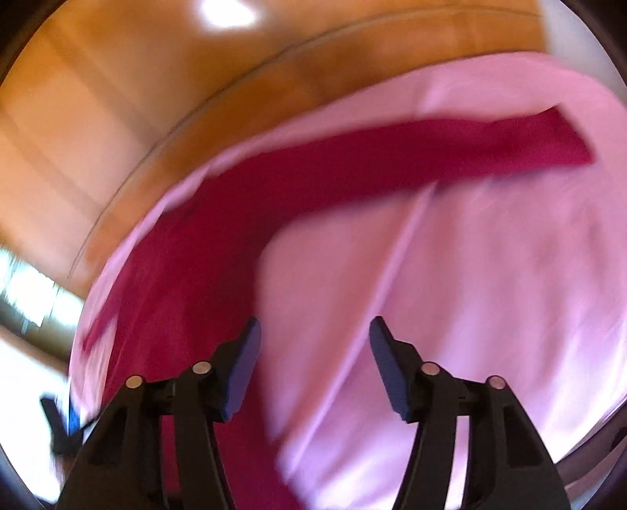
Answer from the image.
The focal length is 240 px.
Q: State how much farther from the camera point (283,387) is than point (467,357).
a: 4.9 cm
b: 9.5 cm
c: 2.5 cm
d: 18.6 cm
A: a
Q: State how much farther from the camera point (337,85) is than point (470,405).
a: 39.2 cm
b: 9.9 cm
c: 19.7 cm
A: a
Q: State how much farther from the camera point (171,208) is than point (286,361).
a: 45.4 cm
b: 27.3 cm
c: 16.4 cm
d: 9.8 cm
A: b
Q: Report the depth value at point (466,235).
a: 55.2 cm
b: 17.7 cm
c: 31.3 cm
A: b
